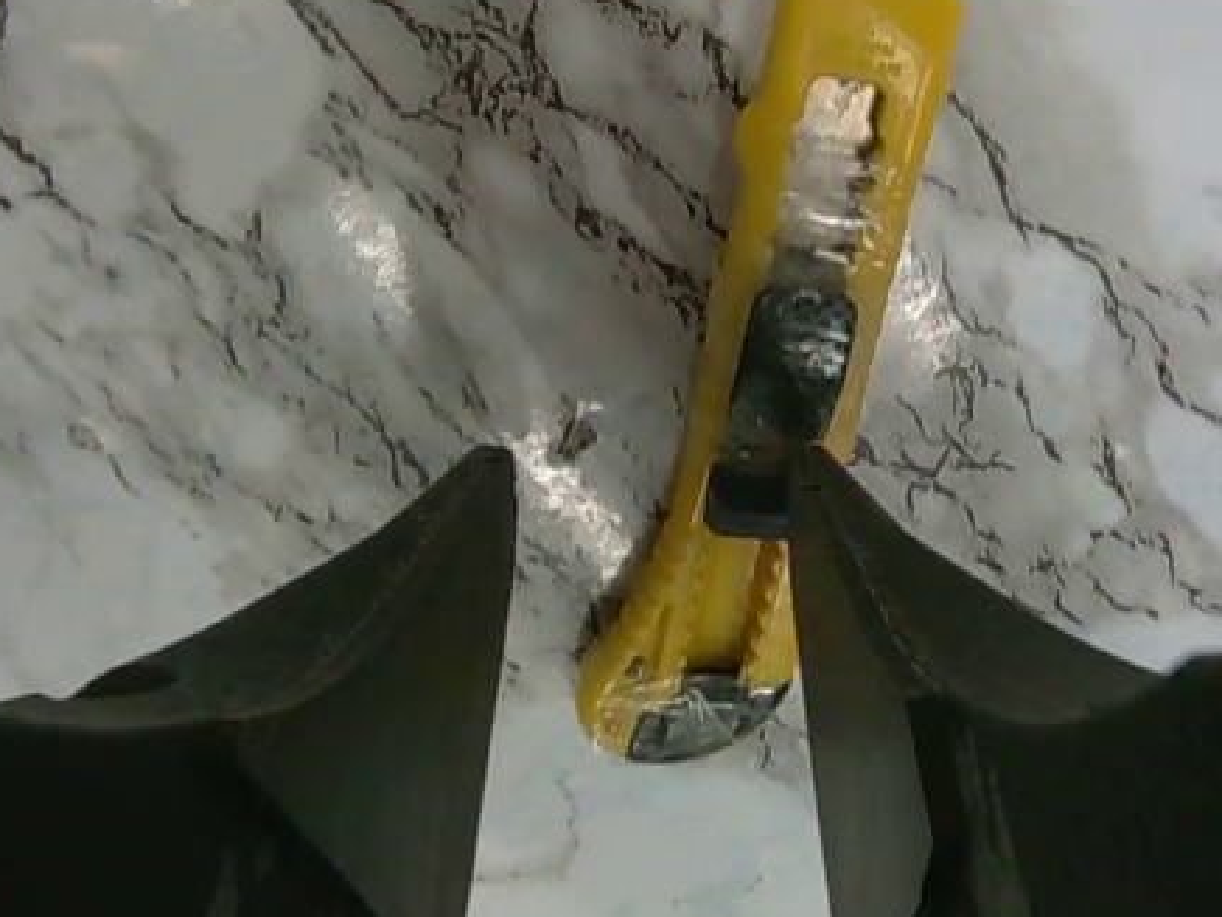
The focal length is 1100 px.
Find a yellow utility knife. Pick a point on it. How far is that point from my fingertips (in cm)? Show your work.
Where the fingertips would meet: at (649, 471), depth ≈ 14.9 cm
Yellow utility knife: at (696, 657), depth ≈ 17.2 cm
Ahead = object depth - fingertip depth = 17.2 - 14.9 = 2.3 cm
Right of the fingertips ≈ 0.6 cm
Down from the fingertips ≈ 3.2 cm
Total distance = √(ahead² + right² + down²) = √(2.3² + 0.6² + 3.2²) = 4.0 cm
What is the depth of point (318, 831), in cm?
7.1
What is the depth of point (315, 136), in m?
0.142
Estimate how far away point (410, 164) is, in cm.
14.5
